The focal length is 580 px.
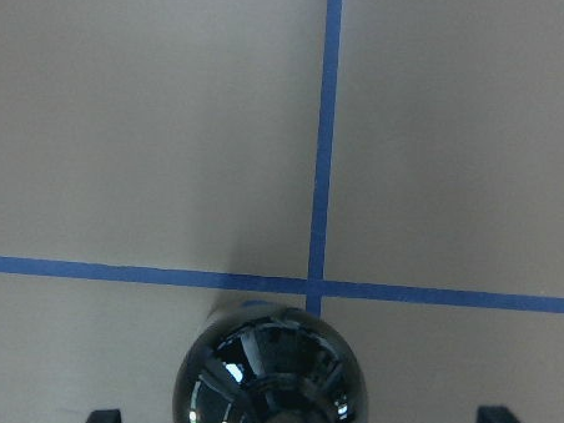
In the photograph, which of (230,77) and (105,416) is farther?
(230,77)

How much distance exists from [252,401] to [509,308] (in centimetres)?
25.6

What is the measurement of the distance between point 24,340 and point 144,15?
22.2cm

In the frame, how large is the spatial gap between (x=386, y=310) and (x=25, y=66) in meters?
0.281

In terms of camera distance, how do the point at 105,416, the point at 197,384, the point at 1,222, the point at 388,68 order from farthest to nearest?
the point at 388,68
the point at 1,222
the point at 197,384
the point at 105,416

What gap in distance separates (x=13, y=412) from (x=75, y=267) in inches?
3.74

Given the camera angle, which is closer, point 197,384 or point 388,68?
point 197,384

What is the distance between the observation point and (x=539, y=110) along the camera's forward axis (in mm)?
398

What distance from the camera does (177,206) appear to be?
14.47 inches

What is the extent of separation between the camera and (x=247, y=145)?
1.234 feet

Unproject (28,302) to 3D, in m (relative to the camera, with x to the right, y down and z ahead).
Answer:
(-0.158, 0.057, 0.352)

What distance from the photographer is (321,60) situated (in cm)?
38.7

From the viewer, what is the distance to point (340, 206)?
37.8 centimetres

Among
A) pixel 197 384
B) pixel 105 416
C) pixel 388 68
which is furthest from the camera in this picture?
pixel 388 68

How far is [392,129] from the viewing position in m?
0.387

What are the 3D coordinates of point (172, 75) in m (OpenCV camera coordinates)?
(-0.072, -0.089, 0.375)

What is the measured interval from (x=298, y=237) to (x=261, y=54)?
0.124m

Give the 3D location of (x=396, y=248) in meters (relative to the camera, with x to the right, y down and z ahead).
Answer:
(0.074, 0.024, 0.379)

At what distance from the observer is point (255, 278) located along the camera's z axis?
36.8 cm

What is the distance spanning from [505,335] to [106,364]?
25.5 centimetres

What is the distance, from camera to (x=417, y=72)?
15.44 inches

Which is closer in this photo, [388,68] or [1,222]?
[1,222]

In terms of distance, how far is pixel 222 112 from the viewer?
1.235 ft
